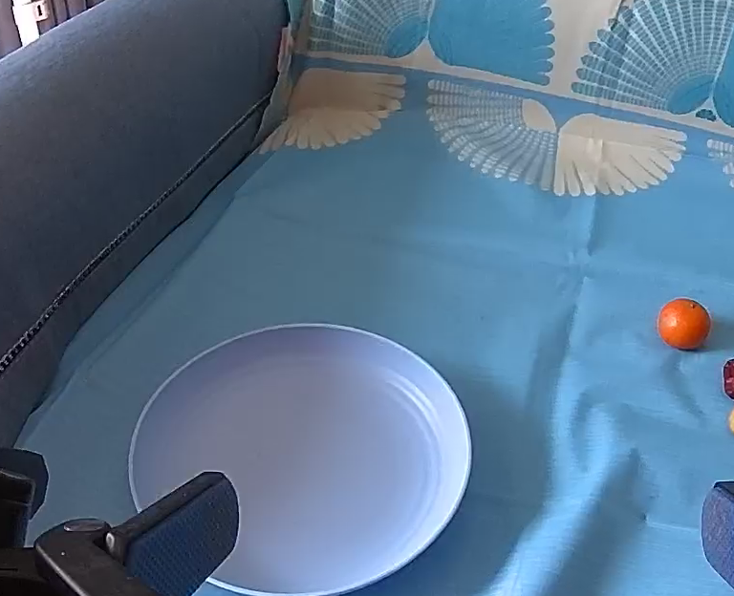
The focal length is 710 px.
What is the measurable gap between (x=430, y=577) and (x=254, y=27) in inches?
22.27

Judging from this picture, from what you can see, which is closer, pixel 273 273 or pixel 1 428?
pixel 1 428

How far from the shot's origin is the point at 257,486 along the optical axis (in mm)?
404

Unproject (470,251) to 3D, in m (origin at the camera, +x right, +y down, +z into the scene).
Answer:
(0.083, -0.037, 0.572)

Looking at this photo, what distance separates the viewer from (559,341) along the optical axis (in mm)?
492

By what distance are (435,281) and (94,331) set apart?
0.262 meters

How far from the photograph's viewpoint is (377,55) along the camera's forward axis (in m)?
0.744

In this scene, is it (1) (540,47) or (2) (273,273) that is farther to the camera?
(1) (540,47)

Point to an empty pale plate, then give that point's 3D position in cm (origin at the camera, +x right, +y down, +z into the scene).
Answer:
(324, 411), at (-2.7, 7.0, 44.3)

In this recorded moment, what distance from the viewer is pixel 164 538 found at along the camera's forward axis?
4.04 inches

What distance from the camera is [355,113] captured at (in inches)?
30.09

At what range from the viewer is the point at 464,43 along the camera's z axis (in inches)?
28.13

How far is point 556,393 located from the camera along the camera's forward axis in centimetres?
45.5

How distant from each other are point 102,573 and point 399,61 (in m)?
0.724

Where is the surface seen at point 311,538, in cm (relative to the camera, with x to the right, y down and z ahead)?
(-3.3, 13.0, 37.5)

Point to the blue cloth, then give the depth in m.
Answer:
(572, 287), 0.533 m

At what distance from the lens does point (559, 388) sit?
45.9cm

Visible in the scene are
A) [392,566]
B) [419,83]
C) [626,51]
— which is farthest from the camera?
[419,83]

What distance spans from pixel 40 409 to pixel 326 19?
1.646ft
